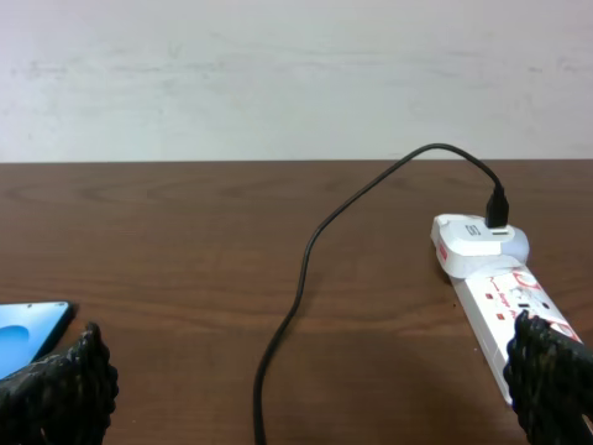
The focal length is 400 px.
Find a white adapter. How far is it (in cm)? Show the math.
Position in the image: (482, 252)
Edges: (466, 313), (535, 280)
Span in pixels = sqrt((535 - 466)**2 + (313 - 280)**2) = 76 px
True span ~ 6.5 cm
Depth = focal length * true span / span in pixels = 400 * 6.5 / 76 = 34.2 cm
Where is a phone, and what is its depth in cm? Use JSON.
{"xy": [15, 333], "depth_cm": 31.7}
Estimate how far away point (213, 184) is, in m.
0.55
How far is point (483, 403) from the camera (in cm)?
26.3
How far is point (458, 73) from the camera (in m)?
0.55
